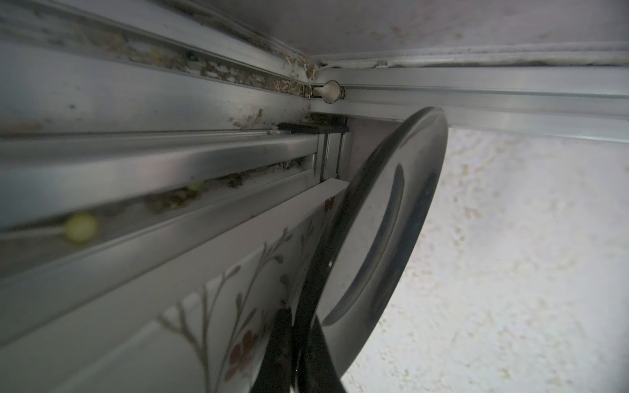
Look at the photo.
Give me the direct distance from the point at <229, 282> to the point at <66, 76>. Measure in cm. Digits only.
6.3
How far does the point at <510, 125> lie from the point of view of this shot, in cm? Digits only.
12.6
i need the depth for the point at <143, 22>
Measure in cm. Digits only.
6.6
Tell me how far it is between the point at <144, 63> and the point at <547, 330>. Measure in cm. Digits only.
27.1
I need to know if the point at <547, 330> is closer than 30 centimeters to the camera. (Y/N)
Y.
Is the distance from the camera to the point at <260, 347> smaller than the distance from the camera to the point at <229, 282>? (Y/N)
N.
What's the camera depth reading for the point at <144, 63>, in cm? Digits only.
7.2
